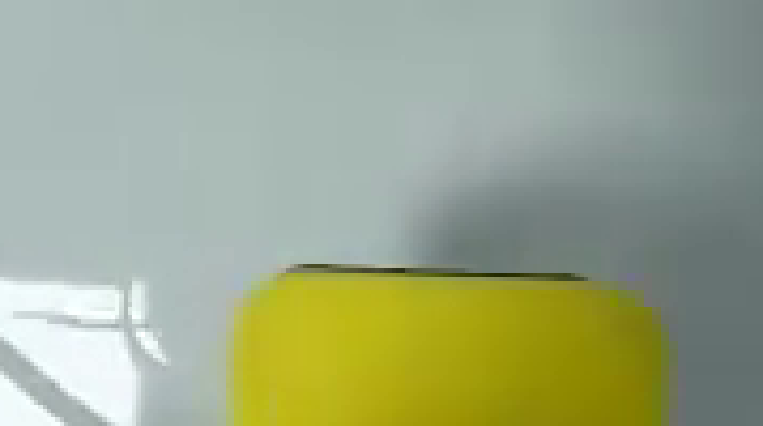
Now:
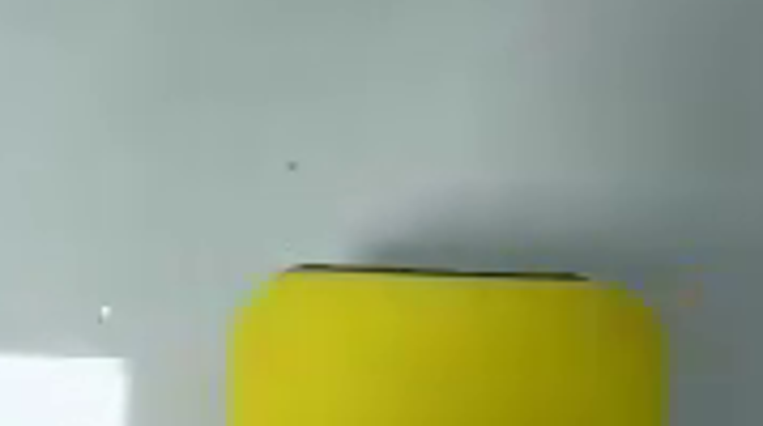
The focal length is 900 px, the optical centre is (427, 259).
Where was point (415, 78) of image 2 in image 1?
hidden
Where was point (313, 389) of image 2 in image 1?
moved
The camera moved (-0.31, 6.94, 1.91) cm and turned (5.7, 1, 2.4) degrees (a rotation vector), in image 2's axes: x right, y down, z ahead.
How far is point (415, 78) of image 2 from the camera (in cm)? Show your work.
Match in image 1: hidden, so can't triangulate
Estimated depth ≈ 14.6 cm
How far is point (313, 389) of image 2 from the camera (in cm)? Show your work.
Match in image 1: it moved, so can't triangulate
Estimated depth ≈ 9.1 cm
